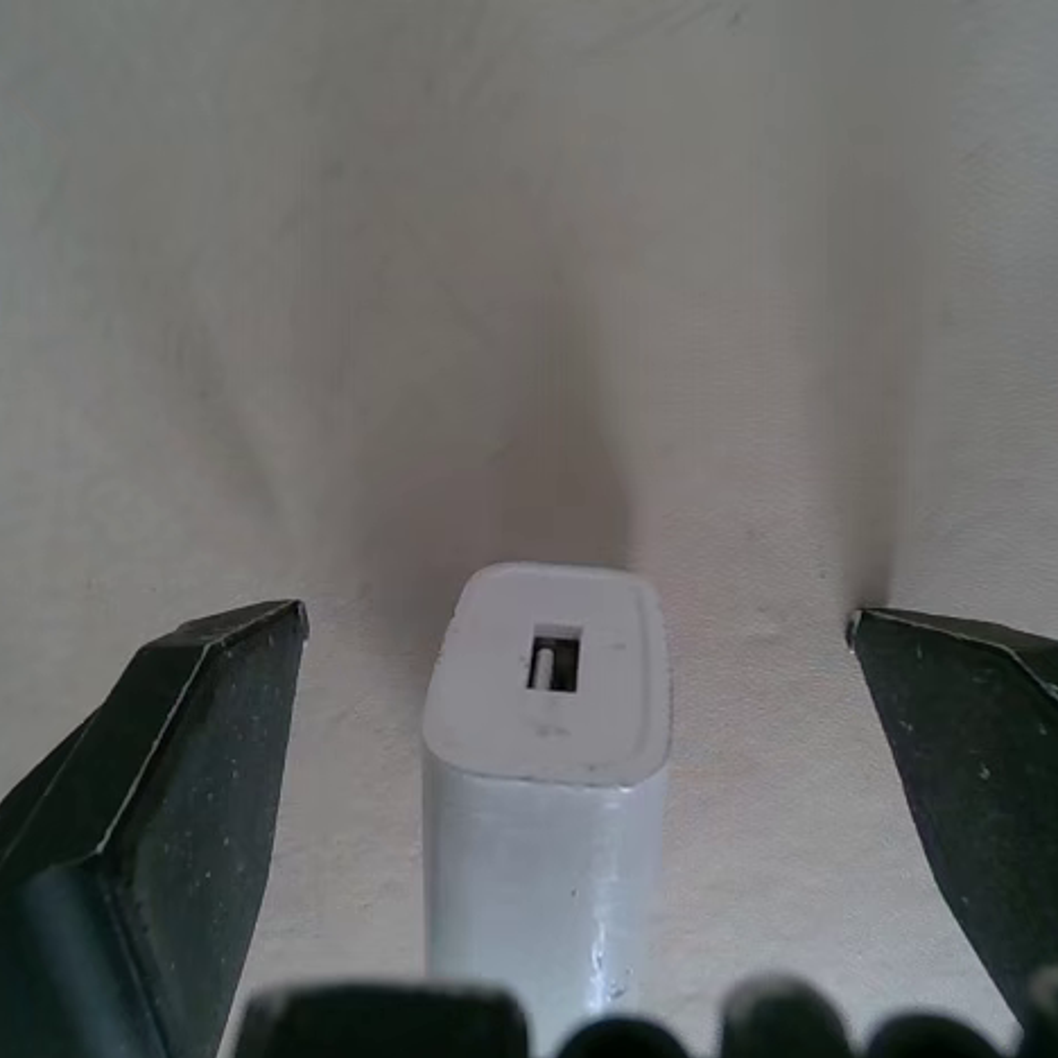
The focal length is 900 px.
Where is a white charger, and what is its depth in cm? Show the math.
Position in the image: (545, 747)
Edges: (424, 797), (661, 818)
Size in the image = √((661 − 424)² + (818 − 797)²) = 238 px
Actual size ≈ 2.1 cm
Distance = focal length × actual size / size in the image = 900 × 2.1 / 238 = 7.9 cm
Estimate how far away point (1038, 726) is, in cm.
7.2
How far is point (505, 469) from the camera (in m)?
0.105
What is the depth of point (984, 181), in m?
0.087
